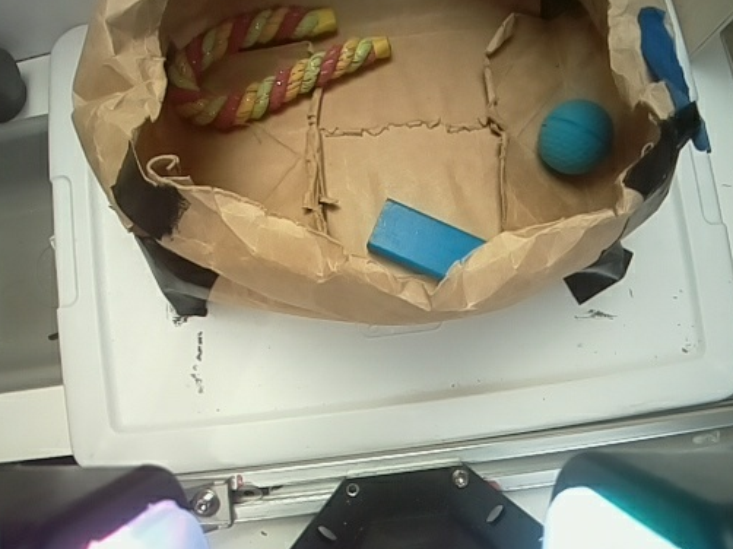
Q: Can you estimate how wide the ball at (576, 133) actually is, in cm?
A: Approximately 3.7 centimeters.
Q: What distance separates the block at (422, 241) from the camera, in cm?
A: Approximately 27.0 centimeters.
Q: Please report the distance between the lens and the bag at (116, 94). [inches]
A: Approximately 7.5 inches.
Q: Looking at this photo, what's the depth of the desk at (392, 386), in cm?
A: Approximately 28.0 centimeters.
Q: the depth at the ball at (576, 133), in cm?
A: Approximately 25.2 centimeters.
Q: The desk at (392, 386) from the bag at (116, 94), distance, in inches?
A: Approximately 7.8 inches.
